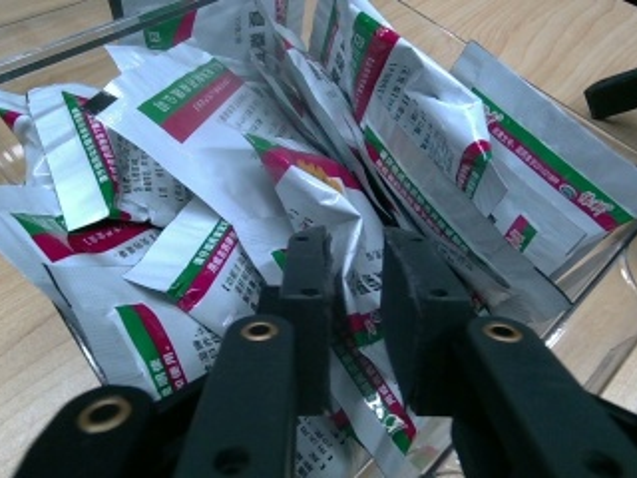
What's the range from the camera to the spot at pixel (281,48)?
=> 6 inches
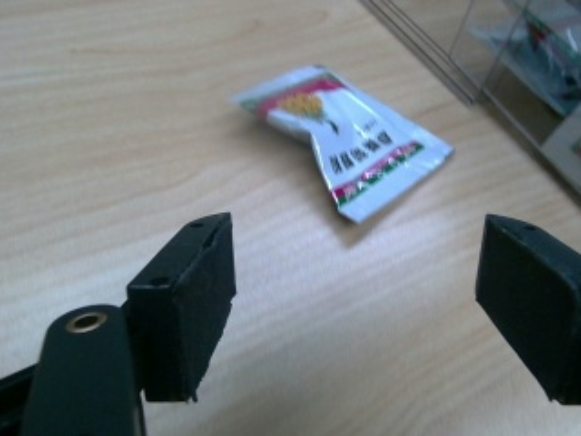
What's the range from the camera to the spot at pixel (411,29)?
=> 9 inches
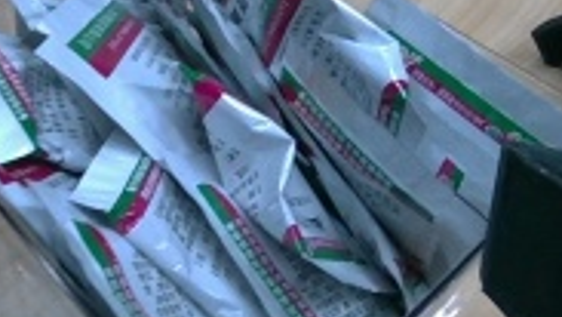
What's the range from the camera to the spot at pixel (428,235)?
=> 7 inches
